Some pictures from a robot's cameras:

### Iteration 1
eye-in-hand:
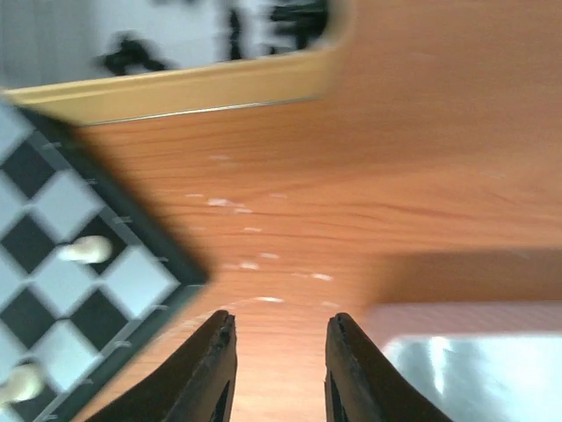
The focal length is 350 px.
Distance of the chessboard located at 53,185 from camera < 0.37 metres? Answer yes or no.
yes

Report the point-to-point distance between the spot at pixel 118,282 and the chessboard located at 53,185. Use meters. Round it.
about 0.07 metres


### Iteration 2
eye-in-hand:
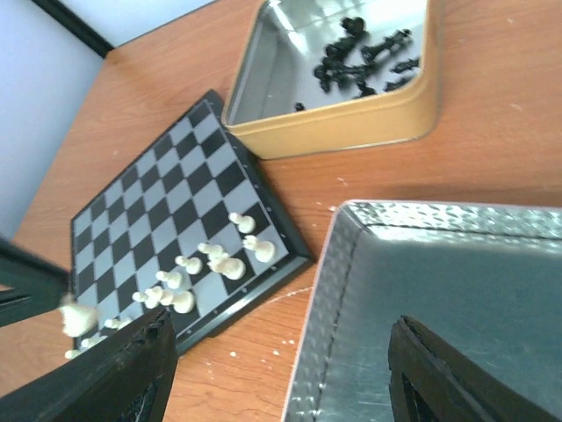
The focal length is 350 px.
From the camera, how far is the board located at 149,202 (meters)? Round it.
about 0.40 metres

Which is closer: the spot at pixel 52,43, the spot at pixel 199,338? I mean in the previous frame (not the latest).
the spot at pixel 199,338

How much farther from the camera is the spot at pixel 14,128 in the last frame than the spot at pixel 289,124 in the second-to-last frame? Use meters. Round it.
0.45 metres


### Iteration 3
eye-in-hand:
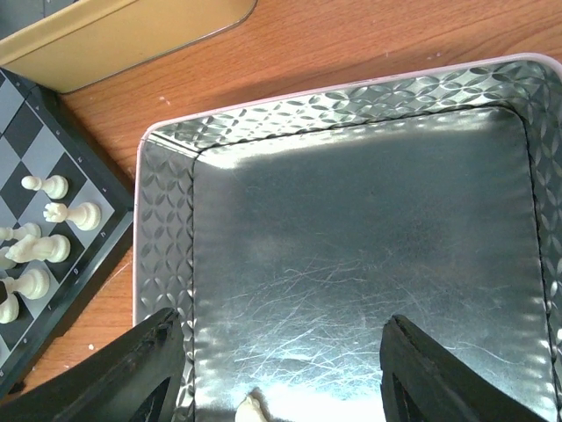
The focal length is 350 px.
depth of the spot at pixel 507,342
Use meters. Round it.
about 0.14 metres


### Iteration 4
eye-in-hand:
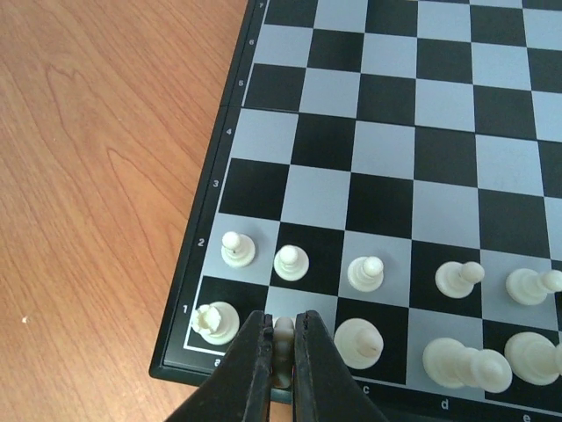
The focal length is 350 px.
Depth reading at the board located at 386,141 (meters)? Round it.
about 0.18 metres

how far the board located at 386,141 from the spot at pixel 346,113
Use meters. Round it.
about 0.03 metres


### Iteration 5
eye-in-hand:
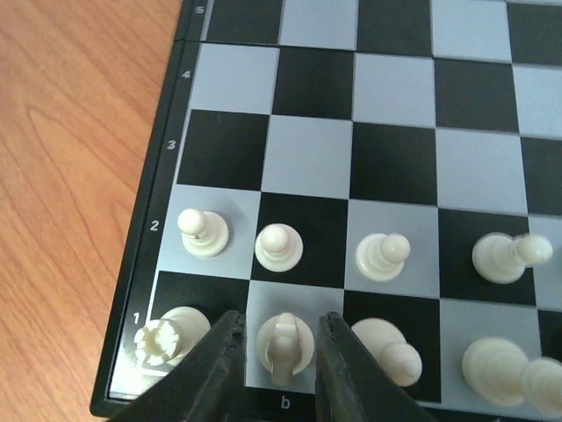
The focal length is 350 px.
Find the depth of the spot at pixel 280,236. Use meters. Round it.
about 0.10 metres

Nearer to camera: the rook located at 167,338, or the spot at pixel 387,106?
the rook located at 167,338

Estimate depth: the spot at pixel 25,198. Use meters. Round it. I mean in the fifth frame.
about 0.14 metres

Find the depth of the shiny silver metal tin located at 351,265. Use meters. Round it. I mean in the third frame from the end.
about 0.17 metres

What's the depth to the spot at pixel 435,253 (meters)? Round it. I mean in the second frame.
about 0.23 metres

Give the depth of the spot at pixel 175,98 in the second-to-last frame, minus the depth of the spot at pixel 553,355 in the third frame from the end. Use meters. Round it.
0.08 metres

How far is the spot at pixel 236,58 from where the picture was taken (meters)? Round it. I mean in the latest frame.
about 0.14 metres

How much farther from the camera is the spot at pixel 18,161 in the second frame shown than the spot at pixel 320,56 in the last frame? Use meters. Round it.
0.53 metres

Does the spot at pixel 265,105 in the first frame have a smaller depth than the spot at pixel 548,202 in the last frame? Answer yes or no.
no

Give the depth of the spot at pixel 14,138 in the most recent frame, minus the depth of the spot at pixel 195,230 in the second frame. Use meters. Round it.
-0.19 metres

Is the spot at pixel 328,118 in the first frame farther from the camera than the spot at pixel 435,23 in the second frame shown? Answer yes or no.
no

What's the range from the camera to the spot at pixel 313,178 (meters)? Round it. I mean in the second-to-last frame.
about 0.18 metres

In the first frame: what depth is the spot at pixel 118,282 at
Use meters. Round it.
about 0.20 metres

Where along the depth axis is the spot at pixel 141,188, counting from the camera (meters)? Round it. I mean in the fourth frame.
about 0.20 metres

